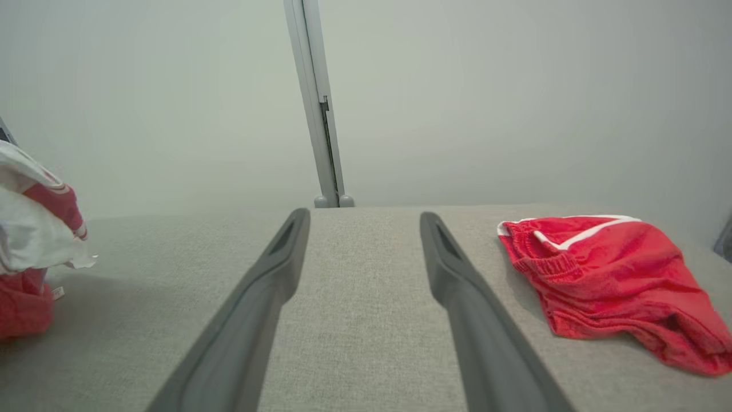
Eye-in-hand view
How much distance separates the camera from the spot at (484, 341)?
roughly 6.1 cm
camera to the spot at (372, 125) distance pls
roughly 64.2 cm
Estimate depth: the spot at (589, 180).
roughly 62.7 cm
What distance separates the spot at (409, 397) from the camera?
roughly 19.3 cm
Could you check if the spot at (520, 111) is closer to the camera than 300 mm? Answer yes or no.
no
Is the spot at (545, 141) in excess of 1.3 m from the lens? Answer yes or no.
no
